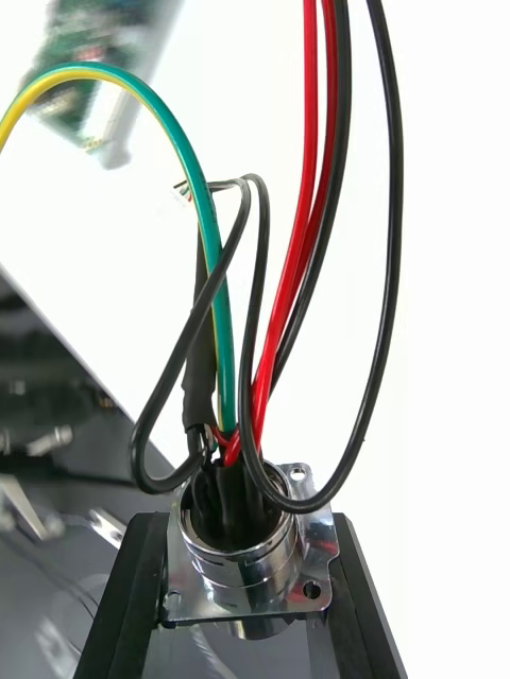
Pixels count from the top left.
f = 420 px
[request] Looking at this photo, what's the depth of the surface at (425,622)? Tell me briefly.
[reply] The depth is 13.3 in.
[request] Depth of the surface at (166,309) from the viewer? Tell me briefly.
[reply] Somewhere near 19.4 in.
[request] Camera distance of the surface at (407,617)? Tell me briefly.
[reply] I'd estimate 13.6 in.
[request] Compare the depth of the surface at (402,654) and the surface at (142,543). Which is farther? Tell me briefly.
[reply] I think the surface at (402,654).
[request] At what distance from the camera does the surface at (410,441) appear? Tell me briefly.
[reply] 13.8 in, roughly.
[request] Estimate the distance between the camera and the surface at (242,59). Tell me briefly.
[reply] About 14.8 in.
[request] Any idea how far the surface at (166,309) is from the surface at (242,59)? Tell me briefly.
[reply] About 10.5 in apart.
[request] I need the actual distance from the surface at (425,622) to the surface at (402,654), not the on-screen one. Tell me briefly.
[reply] It's about 1.5 in.
